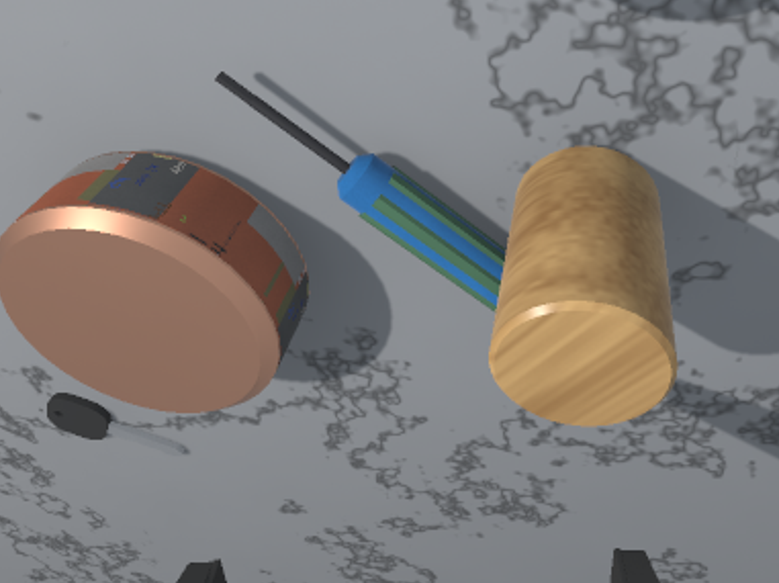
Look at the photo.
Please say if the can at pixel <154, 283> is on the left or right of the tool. Left
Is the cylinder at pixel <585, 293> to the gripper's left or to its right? Right
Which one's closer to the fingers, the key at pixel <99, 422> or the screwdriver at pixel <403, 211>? The screwdriver
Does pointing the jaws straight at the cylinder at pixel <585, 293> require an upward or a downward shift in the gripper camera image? Up
